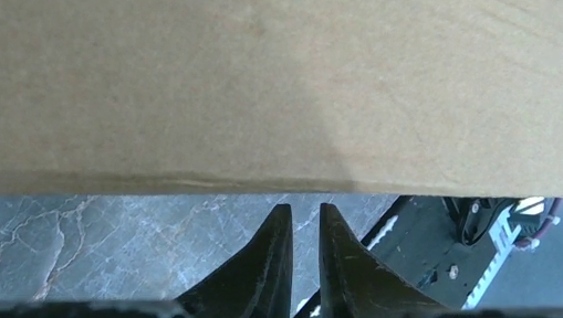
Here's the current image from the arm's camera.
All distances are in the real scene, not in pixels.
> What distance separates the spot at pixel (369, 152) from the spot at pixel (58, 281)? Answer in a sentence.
A string stretched from the spot at pixel (369, 152) to the spot at pixel (58, 281) would measure 19.3 cm.
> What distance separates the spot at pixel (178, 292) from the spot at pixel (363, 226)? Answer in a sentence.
A string stretched from the spot at pixel (178, 292) to the spot at pixel (363, 226) would measure 13.6 cm.
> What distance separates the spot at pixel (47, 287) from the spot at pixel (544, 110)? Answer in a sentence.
A string stretched from the spot at pixel (47, 287) to the spot at pixel (544, 110) would measure 20.9 cm.
